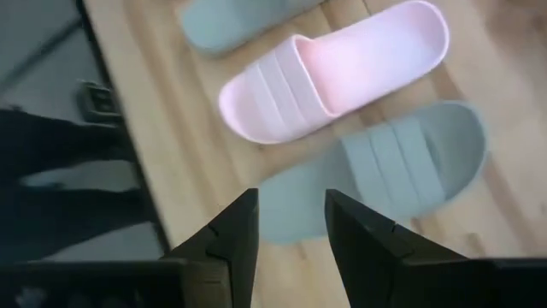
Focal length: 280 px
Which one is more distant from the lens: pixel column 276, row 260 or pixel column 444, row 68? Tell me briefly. It would be pixel column 276, row 260.
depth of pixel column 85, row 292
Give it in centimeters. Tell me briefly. It's roughly 3.5 cm from the lens.
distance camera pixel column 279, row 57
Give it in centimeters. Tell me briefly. Approximately 28.2 cm.
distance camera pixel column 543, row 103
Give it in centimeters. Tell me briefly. Maybe 26.6 cm.
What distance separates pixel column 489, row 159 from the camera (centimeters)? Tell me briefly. 28.0 cm from the camera.
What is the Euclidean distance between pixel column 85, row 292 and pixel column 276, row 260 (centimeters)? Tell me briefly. About 35.5 cm apart.
